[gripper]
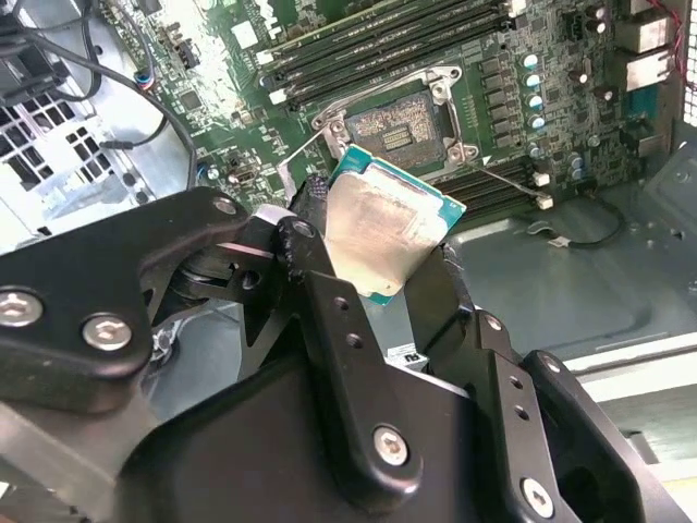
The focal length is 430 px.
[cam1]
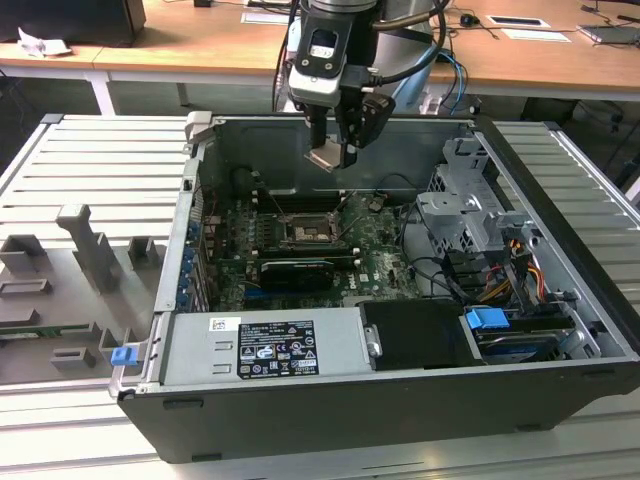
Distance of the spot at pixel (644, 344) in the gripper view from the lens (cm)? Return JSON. {"estimate_cm": 20.7}
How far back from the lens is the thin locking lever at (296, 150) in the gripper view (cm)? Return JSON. {"estimate_cm": 30.6}
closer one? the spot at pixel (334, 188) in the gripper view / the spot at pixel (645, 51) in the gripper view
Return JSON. {"estimate": "spot at pixel (334, 188) in the gripper view"}
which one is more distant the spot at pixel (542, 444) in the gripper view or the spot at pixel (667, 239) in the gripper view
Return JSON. {"estimate": "spot at pixel (667, 239) in the gripper view"}
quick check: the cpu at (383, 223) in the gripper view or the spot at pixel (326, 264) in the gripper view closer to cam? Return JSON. {"estimate": "spot at pixel (326, 264) in the gripper view"}
